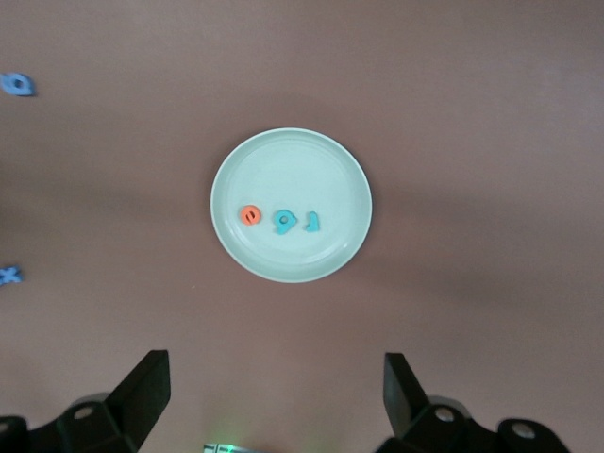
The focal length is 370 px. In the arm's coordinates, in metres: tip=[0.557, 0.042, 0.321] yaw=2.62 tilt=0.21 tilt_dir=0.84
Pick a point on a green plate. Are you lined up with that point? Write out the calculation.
Green plate: pixel (293, 166)
Spot straight below the gripper: (304, 195)
Gap right in the image ≈ -0.013 m
Gap up in the image ≈ 0.036 m
Image right, in the arm's axes = (cos(yaw), sin(yaw)) = (cos(2.62), sin(2.62)) = (-0.867, 0.498)
Image up, in the arm's axes = (-sin(yaw), cos(yaw)) = (-0.498, -0.867)
Move = gap right · image right + gap up · image up = -0.013 · (-0.867, 0.498) + 0.036 · (-0.498, -0.867) = (-0.007, -0.038) m
Goal = tip + move = (0.557, 0.042) + (-0.007, -0.038) = (0.550, 0.004) m
Length of the move = √((-0.007)² + (-0.038)²) = 0.039 m
Lined up (within 0.02 m)? 0.039 ≥ 0.02, so no
